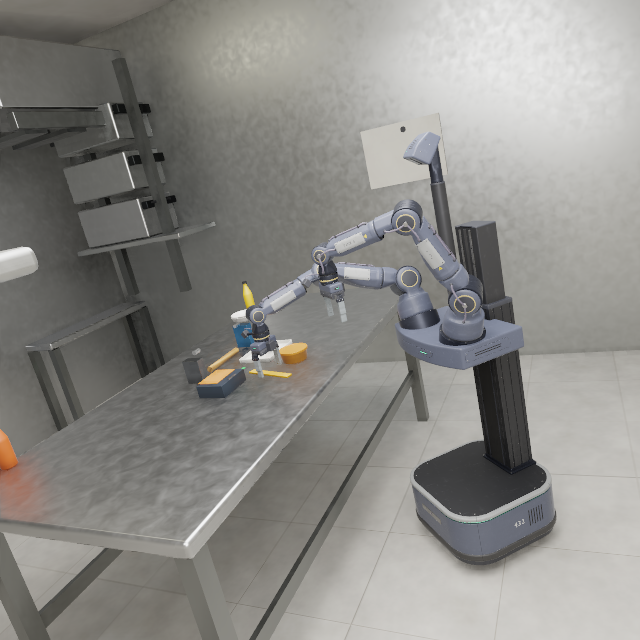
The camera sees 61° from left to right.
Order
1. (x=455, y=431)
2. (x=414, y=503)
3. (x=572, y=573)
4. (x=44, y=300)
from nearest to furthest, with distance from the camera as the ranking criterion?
(x=572, y=573) → (x=414, y=503) → (x=455, y=431) → (x=44, y=300)

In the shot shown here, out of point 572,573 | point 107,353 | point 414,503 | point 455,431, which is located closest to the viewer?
point 572,573

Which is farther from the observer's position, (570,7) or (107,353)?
(107,353)

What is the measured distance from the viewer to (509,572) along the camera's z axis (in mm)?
2039

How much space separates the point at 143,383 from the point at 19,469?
667 millimetres

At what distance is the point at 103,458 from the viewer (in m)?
1.756

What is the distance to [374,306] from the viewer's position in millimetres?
2786

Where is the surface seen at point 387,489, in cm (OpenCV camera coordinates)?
(33.7, 84.6, 270.3)

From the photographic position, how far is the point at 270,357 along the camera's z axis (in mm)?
2303

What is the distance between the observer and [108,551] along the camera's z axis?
2.153 metres

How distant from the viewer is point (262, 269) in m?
4.497

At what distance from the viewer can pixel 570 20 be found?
311.6cm

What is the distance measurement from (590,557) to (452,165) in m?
2.514

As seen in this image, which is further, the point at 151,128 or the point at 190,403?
the point at 151,128

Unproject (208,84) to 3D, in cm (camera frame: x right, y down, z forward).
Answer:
(-85.1, -179.6, 412.9)

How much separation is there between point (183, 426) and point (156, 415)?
0.669ft

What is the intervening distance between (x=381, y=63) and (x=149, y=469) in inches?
120.56

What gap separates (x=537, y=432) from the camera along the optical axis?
9.507 feet

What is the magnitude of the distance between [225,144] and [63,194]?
1.567 meters

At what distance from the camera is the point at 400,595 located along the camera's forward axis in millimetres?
2047

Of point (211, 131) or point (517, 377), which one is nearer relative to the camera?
point (517, 377)

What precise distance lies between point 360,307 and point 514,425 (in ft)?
3.280

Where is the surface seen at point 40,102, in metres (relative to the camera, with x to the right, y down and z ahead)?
(-1.872, -1.457, 3.626)
